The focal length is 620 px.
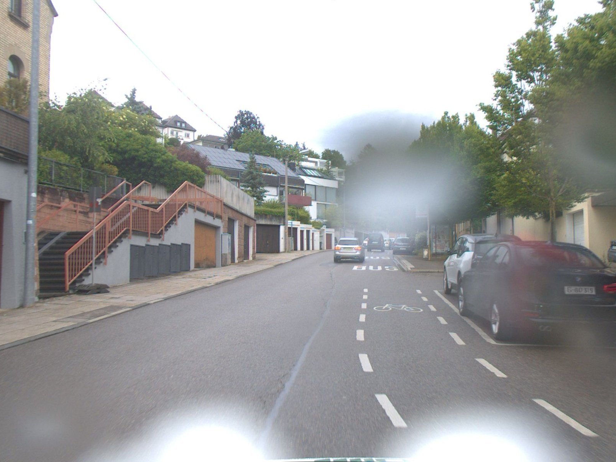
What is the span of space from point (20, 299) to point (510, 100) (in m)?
14.2

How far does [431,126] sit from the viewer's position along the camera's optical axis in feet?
133

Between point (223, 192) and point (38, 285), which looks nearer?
point (38, 285)

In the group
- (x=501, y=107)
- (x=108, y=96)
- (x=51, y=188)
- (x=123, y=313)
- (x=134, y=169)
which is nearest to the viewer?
(x=123, y=313)

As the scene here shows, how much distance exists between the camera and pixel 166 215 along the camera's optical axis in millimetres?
22974

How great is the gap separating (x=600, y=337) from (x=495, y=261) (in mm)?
2432

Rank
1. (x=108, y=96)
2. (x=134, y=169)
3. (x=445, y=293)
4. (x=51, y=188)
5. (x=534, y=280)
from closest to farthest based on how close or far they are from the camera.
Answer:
1. (x=534, y=280)
2. (x=445, y=293)
3. (x=51, y=188)
4. (x=108, y=96)
5. (x=134, y=169)

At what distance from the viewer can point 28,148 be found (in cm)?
1423

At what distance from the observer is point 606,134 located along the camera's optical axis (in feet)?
33.9

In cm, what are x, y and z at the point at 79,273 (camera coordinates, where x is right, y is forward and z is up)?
(-597, 1651, -106)

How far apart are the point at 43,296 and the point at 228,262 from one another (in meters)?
17.1

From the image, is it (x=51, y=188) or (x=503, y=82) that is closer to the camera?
(x=503, y=82)

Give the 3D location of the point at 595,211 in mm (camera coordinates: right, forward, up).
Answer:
(11141, 23711, 729)

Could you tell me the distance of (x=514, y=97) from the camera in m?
18.3

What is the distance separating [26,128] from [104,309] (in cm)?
442

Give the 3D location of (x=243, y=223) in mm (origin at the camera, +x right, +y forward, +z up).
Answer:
(-3760, 36678, 439)

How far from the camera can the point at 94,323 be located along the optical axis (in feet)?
38.6

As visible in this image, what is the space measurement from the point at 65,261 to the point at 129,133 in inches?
628

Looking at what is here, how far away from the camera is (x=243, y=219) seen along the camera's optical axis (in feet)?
120

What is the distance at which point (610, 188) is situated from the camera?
36.8 ft

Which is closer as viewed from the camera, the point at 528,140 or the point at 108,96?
the point at 528,140

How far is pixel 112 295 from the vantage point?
15923 millimetres

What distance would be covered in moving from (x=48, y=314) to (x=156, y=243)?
9.97m
